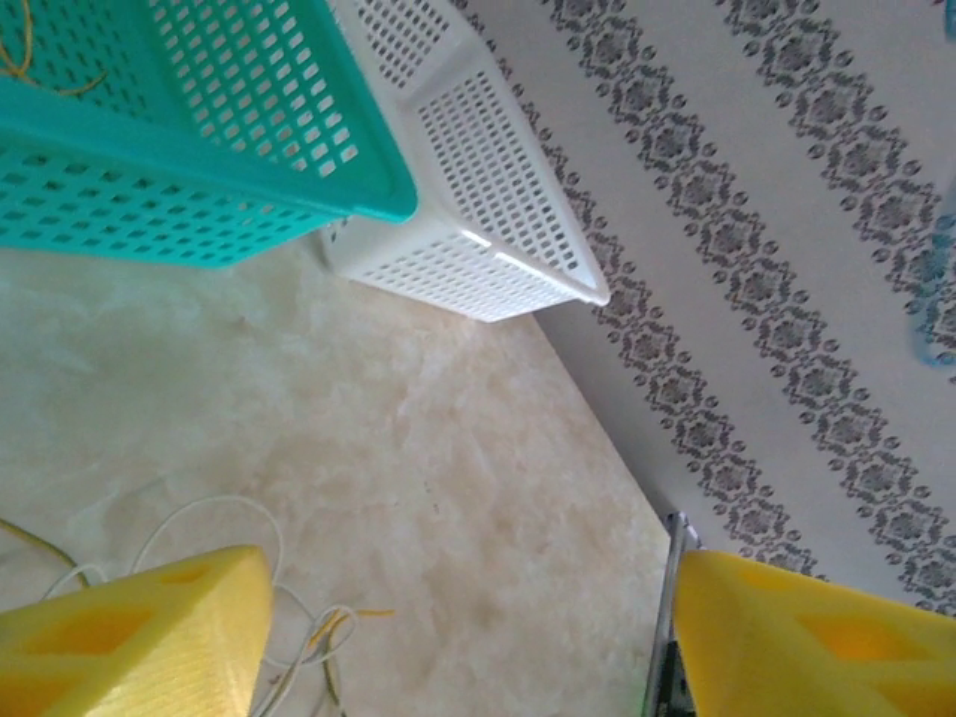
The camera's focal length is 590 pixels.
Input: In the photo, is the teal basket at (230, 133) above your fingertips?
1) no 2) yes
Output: 2
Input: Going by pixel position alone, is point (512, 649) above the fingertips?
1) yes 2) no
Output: 2
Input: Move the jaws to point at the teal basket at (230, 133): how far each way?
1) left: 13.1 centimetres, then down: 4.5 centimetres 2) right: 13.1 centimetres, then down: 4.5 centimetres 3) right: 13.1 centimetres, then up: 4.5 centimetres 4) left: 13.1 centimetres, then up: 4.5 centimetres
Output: 4
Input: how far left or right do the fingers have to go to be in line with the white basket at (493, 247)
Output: Right: 1.2 centimetres
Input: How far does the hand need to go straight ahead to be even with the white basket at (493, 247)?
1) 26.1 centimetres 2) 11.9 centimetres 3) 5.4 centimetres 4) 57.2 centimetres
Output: 1
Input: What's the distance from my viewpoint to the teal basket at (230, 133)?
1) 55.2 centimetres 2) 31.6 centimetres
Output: 2
